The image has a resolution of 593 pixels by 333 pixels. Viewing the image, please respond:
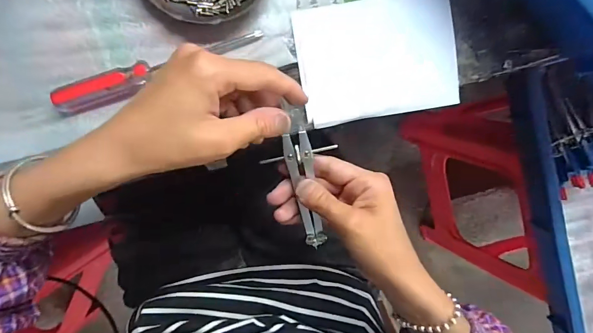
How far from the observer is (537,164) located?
432mm

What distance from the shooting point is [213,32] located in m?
0.30

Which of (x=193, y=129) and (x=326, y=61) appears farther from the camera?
(x=326, y=61)

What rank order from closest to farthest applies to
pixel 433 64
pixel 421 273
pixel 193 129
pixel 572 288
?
pixel 193 129 < pixel 421 273 < pixel 433 64 < pixel 572 288

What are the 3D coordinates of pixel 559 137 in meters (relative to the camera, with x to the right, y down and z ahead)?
(0.321, -0.036, 0.439)

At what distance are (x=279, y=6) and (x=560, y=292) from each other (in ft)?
1.58

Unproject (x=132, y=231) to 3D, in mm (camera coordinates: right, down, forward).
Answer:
(-207, 83, 454)

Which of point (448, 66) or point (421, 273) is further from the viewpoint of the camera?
point (448, 66)

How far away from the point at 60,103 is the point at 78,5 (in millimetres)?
82

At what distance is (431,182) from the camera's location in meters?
0.83

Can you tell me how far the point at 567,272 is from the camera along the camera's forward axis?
436 mm

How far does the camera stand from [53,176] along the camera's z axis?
8.48 inches

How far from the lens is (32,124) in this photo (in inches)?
12.31

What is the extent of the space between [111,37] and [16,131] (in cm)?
11.9

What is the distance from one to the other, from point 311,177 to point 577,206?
1.363 feet

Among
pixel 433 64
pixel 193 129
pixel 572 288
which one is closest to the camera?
pixel 193 129

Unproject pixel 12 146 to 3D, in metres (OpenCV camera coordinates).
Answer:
(-0.251, -0.018, 0.317)

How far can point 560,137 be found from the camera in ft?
1.44

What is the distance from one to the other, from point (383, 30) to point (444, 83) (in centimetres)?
6.9

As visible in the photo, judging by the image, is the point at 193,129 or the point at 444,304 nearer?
the point at 193,129

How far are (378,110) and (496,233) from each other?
811 millimetres

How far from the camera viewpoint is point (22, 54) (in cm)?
29.9

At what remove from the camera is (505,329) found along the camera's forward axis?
0.32 meters
